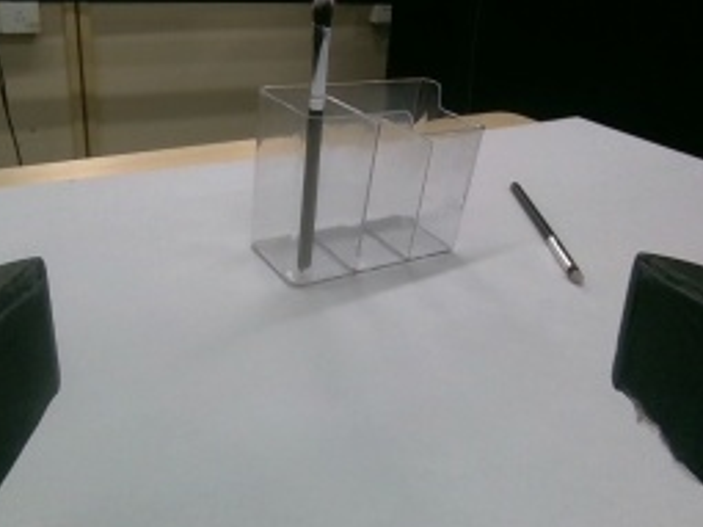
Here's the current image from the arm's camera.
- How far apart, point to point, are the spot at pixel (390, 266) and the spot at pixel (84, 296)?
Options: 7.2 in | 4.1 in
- 7.2 in
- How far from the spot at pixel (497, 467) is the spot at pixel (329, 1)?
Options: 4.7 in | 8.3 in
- 8.3 in
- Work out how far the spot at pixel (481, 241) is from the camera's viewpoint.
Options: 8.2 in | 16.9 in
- 16.9 in
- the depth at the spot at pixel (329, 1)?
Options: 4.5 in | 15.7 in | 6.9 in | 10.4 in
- 10.4 in
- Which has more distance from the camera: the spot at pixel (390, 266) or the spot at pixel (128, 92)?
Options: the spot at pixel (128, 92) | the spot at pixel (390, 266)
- the spot at pixel (128, 92)
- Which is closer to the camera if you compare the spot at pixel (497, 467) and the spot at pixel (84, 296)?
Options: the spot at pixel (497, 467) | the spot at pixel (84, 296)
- the spot at pixel (497, 467)
